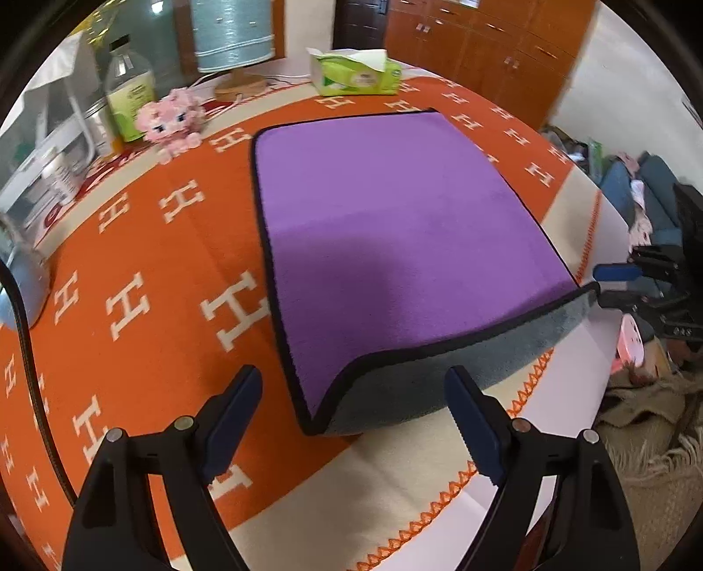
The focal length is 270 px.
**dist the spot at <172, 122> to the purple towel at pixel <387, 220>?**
approximately 28.7 centimetres

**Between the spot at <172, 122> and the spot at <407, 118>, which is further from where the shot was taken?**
the spot at <407, 118>

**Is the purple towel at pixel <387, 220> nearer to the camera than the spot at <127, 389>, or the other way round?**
the spot at <127, 389>

